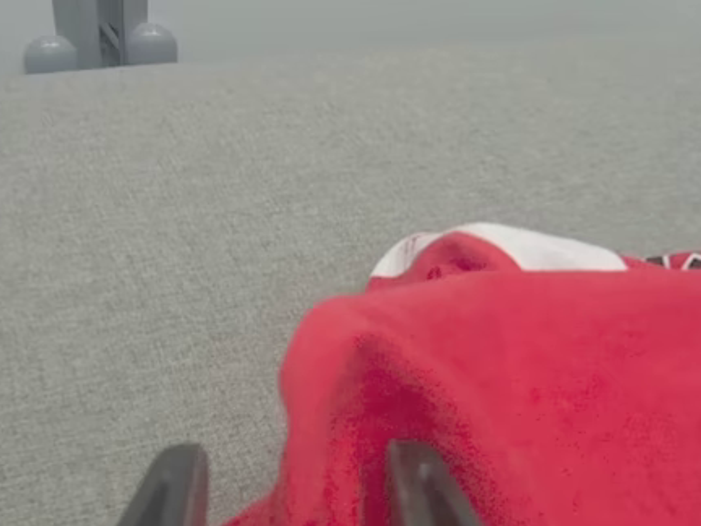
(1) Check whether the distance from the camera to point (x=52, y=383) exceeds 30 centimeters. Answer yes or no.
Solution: no
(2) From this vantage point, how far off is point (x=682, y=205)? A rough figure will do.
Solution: 33 centimeters
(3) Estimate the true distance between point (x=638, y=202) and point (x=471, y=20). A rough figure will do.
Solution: 46 centimeters
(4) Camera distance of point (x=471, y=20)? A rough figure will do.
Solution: 74 centimeters
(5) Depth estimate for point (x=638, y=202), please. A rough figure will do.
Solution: 32 centimeters
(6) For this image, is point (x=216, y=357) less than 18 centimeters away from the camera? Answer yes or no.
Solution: no
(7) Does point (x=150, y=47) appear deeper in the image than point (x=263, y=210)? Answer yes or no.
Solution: yes
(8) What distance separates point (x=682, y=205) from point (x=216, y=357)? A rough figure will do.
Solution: 20 centimeters
